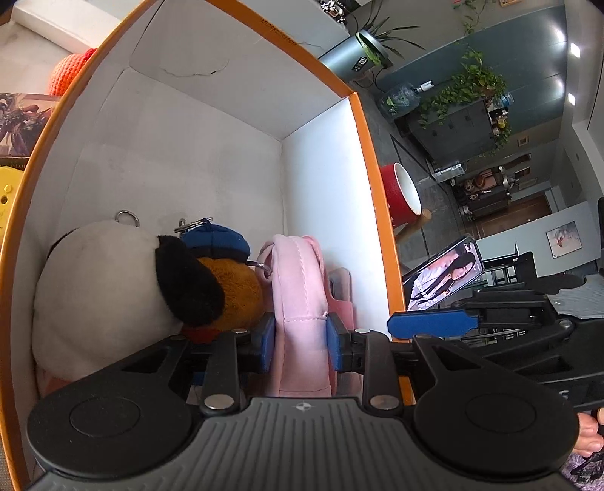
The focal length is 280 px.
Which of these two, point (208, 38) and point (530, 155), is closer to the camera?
point (208, 38)

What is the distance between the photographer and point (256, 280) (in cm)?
14.0

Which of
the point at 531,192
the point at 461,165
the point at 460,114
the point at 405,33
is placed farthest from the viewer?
the point at 531,192

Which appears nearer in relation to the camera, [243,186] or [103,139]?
[103,139]

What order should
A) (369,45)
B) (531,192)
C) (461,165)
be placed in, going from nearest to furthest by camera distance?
1. (369,45)
2. (461,165)
3. (531,192)

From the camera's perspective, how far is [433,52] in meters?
1.640

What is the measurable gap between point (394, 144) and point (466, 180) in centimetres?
245.7

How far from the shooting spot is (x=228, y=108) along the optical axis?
0.793 ft

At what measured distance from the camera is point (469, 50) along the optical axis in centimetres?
155.0

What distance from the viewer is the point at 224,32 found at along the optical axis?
0.530 ft

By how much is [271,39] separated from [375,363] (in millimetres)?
227

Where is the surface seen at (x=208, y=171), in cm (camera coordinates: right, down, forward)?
(-7.7, -6.4, 21.6)

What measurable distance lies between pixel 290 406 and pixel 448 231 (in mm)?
3180

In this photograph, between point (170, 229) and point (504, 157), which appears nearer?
point (170, 229)

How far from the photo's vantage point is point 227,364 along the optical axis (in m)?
0.076

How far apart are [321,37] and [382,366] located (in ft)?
6.033

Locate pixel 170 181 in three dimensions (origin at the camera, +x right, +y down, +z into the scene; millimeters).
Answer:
(-98, -50, 188)

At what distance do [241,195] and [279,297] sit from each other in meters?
0.131

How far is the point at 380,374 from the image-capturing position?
7.0 cm

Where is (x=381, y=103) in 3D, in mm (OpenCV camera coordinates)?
(676, -1254, 2113)

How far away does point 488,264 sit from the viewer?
204.0cm

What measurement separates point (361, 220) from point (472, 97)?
2544 millimetres

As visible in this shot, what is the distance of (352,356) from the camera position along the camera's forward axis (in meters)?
0.098
